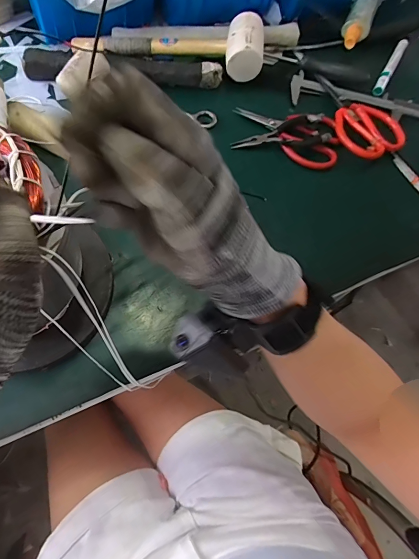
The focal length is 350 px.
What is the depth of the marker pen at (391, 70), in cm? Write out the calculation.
Opposite edges: (405, 38), (375, 96)
Real span parallel to the image plane ≈ 10.0 cm
Apparent span = √((405 - 375)² + (96 - 38)²) = 65 px
Depth = focal length × real span / apparent span = 350 × 10.0 / 65 = 53.8 cm
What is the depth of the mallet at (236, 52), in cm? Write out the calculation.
Opposite edges: (123, 52), (263, 22)
Real span parallel to the image plane ≈ 21.5 cm
Apparent span = √((263 - 123)² + (52 - 22)²) = 143 px
Depth = focal length × real span / apparent span = 350 × 21.5 / 143 = 52.6 cm
